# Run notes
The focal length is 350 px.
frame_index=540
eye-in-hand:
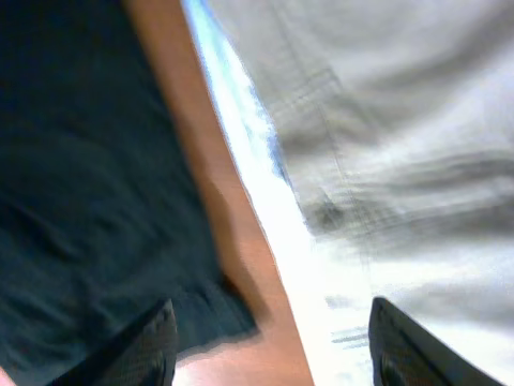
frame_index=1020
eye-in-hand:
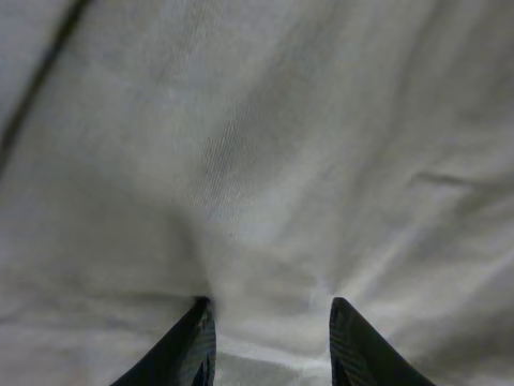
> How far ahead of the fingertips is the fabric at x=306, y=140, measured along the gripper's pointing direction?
about 0.027 metres
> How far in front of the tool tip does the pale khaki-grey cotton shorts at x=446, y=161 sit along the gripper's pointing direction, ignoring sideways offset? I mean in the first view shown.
about 0.156 metres
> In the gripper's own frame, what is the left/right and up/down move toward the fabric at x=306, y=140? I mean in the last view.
0.010 metres right, then 0.041 metres up
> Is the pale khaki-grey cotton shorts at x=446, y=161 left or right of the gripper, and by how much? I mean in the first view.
0.119 metres right
